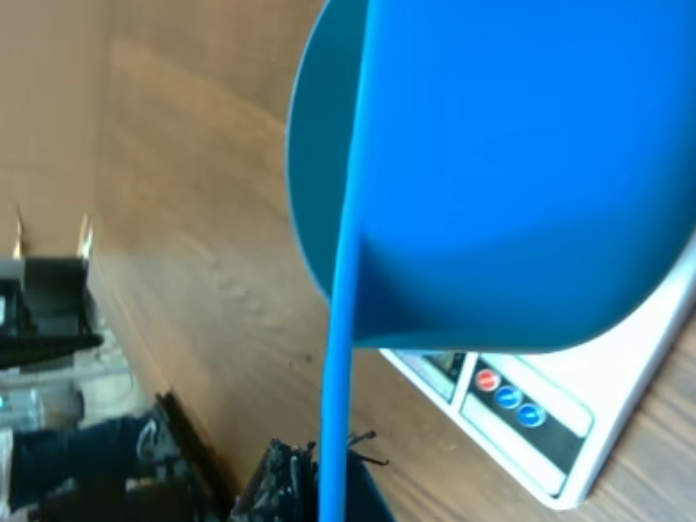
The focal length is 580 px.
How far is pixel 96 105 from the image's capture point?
0.935m

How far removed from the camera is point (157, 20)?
70.8 cm

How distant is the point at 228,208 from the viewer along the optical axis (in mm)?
564

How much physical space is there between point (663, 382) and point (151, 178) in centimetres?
63.5

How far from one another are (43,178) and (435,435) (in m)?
0.848

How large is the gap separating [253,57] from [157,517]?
0.439 m

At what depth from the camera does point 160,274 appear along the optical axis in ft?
2.332

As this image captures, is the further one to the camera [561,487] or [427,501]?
[427,501]

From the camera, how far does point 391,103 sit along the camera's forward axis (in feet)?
0.287

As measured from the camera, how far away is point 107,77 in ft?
2.882

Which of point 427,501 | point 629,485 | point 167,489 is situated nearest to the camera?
point 629,485

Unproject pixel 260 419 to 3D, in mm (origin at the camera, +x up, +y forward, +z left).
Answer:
(-145, 523, 81)

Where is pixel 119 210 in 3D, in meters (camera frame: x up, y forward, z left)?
(0.075, 0.840, 0.338)

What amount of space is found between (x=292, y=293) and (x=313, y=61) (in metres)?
0.241

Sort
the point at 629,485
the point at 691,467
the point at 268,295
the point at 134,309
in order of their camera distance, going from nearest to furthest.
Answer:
1. the point at 691,467
2. the point at 629,485
3. the point at 268,295
4. the point at 134,309

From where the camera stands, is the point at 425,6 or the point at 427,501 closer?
the point at 425,6

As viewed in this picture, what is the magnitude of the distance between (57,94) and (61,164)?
11.5 cm

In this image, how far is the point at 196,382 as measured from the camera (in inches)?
24.87

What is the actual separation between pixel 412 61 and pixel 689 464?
9.22 inches

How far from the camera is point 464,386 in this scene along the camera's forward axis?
0.315 m

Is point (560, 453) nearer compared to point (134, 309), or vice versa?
point (560, 453)

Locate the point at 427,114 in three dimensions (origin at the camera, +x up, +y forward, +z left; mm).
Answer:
(22, 88, -12)

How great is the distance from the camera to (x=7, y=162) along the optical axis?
90.0 cm
